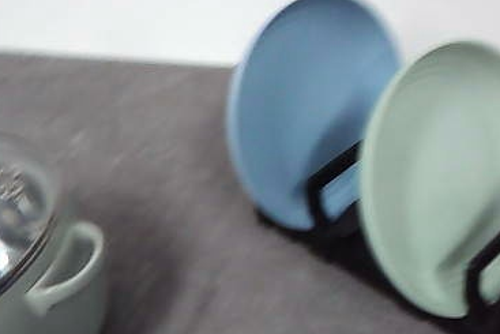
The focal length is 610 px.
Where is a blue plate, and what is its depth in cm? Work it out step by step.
Position in the image: (309, 81)
Edges: (249, 193), (354, 1)
Size in the image = sqrt((354 - 249)^2 + (193 - 1)^2) = 219 px
Physical size: about 18.5 cm
Depth = focal length * physical size / size in the image = 610 * 18.5 / 219 = 51.5 cm
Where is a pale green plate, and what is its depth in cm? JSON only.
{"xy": [458, 154], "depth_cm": 47.3}
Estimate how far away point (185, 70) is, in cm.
85.6
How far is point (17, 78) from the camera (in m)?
0.93
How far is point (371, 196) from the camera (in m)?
0.40
